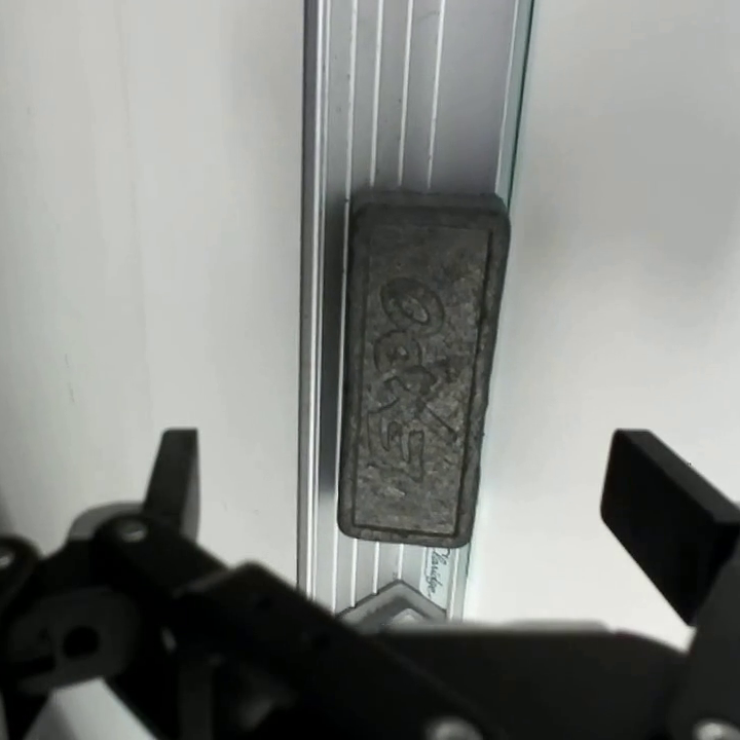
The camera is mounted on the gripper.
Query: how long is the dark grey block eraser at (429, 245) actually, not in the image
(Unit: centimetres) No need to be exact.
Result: 12cm end to end.
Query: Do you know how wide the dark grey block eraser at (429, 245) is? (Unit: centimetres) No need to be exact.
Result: Just about 5cm.
